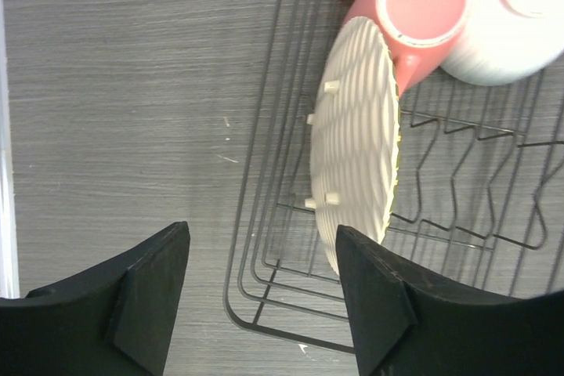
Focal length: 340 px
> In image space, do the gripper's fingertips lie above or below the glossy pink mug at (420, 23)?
Below.
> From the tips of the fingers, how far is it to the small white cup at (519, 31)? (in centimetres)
24.4 centimetres.
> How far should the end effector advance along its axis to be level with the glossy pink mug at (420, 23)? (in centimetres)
12.7 centimetres.
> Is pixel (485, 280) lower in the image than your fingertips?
Yes.
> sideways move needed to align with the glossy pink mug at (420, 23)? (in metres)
0.097 metres right.
